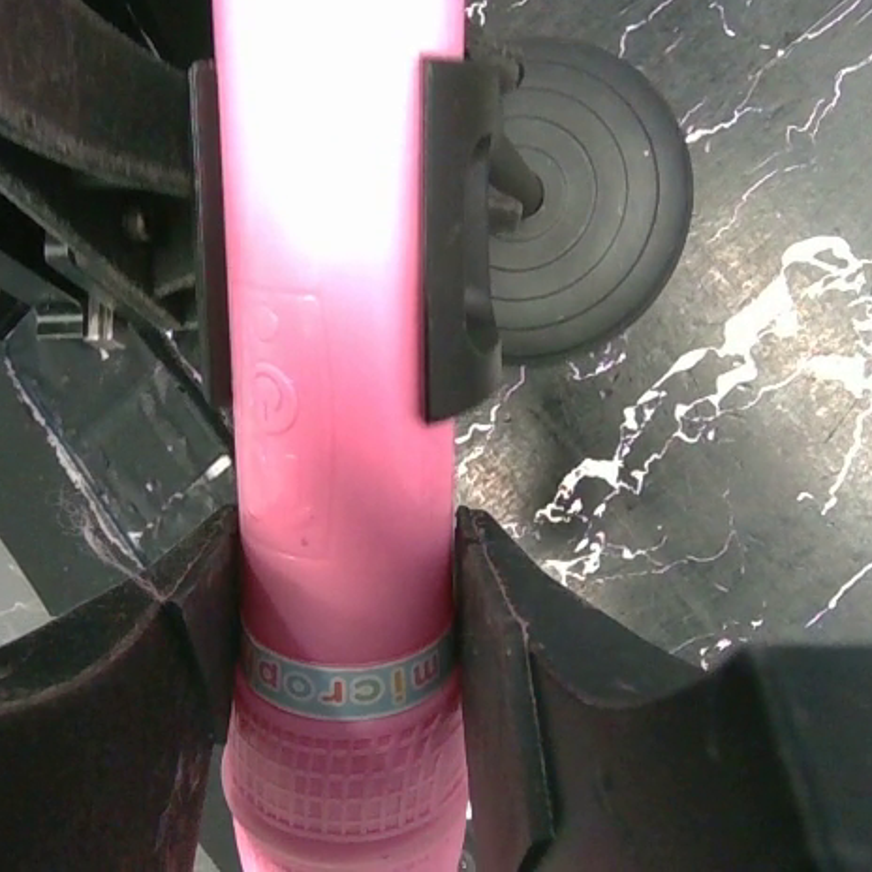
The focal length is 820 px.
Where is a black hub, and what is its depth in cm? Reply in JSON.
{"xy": [581, 265], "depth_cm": 28.1}
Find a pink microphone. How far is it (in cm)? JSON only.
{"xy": [342, 754], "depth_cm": 12.1}
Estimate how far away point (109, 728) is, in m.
0.069
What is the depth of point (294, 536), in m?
0.117
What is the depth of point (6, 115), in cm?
9.1
